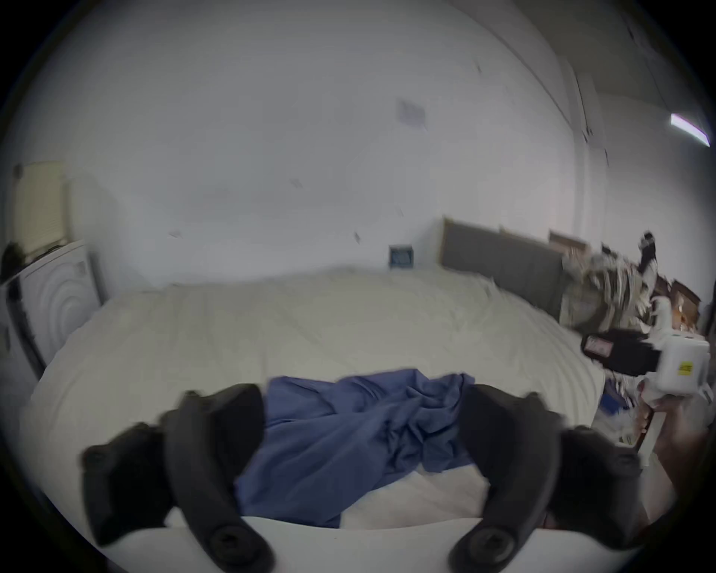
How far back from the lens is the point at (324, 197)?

I'd say 103.9 cm.

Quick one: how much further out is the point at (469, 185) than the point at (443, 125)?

Around 24.8 cm deeper.

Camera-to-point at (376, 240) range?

Looks like 123.5 cm.

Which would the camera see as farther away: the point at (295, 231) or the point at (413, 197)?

The point at (413, 197) is the more distant one.

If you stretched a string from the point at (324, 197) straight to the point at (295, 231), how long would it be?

Best guess: 23.2 cm.

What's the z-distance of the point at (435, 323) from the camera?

About 66.8 cm.

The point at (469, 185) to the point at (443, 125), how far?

About 48.9 cm, straight-line.

